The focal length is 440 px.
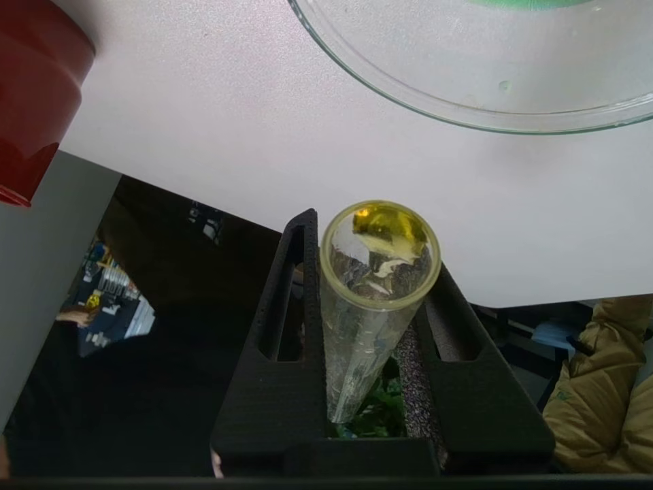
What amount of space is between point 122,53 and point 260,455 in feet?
0.76

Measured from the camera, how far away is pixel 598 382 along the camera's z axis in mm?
1290

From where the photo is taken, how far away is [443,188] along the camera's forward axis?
9.77 inches

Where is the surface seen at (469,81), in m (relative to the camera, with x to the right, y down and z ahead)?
(0.037, -0.043, 0.114)

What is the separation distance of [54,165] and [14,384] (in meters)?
0.42

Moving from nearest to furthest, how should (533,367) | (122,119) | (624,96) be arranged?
1. (624,96)
2. (122,119)
3. (533,367)

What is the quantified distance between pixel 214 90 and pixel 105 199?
744 mm

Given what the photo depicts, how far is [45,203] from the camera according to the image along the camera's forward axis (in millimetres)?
661

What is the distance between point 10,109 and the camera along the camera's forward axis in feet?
0.62

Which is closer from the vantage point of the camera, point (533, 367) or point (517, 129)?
point (517, 129)

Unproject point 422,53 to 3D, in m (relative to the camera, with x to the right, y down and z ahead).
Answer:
(0.025, -0.049, 0.113)

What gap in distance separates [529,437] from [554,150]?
0.14m

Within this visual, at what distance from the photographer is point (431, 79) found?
11.4cm

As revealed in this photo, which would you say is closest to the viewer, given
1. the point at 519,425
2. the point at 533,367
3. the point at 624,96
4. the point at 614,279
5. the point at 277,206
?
the point at 519,425

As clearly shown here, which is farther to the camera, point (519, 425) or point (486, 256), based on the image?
point (486, 256)

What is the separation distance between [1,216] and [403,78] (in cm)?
63.8

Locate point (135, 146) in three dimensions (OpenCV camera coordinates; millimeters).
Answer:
(-165, -85, 373)

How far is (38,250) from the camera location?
687 mm

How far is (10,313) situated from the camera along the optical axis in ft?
2.21

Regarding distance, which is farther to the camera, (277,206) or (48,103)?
(277,206)

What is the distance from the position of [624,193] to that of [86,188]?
2.684 ft

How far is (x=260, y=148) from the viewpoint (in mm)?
287

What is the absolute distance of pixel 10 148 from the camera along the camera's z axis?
0.19 meters
